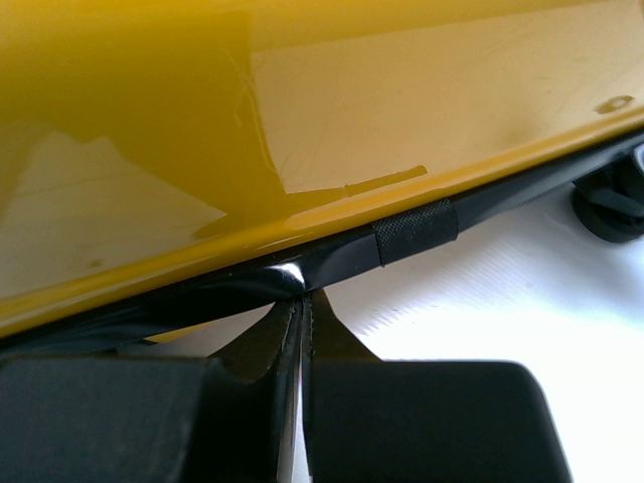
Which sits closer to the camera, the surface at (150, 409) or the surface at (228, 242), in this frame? surface at (150, 409)
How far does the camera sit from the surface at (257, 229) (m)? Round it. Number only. 0.11
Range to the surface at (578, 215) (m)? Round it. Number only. 0.27
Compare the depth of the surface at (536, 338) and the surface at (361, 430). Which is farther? surface at (536, 338)
